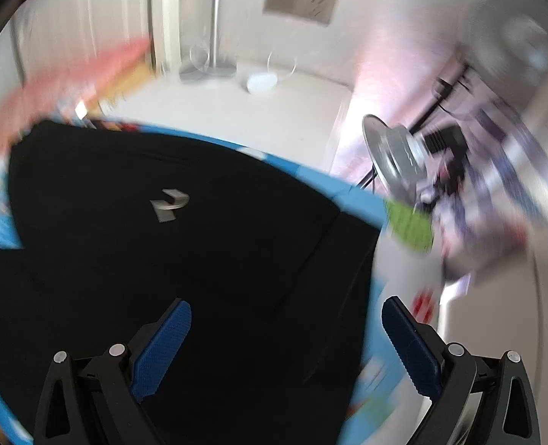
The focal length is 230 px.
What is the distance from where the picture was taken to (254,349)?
0.522 ft

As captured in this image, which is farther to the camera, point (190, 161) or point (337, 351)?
point (190, 161)

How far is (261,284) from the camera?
190mm

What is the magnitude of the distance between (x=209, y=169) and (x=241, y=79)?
0.374 meters

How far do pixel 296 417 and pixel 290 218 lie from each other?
0.179 meters

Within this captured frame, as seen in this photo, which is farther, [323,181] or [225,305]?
[323,181]

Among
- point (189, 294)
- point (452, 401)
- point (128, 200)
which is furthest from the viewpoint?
point (128, 200)

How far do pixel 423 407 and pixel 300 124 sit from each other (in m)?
0.471

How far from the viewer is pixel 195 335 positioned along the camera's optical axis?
162 millimetres

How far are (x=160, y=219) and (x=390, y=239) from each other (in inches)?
10.17

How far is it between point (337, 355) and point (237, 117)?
0.403 meters

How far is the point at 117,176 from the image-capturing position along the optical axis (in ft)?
0.788

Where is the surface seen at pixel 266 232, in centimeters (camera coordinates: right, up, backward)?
(-0.7, -0.9, -22.1)

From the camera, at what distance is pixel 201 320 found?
166 mm

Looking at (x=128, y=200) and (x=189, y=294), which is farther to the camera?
(x=128, y=200)

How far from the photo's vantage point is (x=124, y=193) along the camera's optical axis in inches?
9.00

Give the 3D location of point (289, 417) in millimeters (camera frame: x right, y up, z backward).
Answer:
(10, -147, -132)

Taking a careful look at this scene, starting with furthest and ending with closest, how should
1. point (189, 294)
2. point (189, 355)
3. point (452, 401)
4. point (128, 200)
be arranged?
point (128, 200)
point (189, 294)
point (189, 355)
point (452, 401)

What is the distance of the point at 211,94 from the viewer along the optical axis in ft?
1.474

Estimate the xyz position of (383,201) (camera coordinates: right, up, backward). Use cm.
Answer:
(14.4, 2.9, -28.7)

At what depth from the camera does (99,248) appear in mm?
182

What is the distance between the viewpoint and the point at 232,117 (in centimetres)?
40.2

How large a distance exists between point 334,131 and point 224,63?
14.76 inches
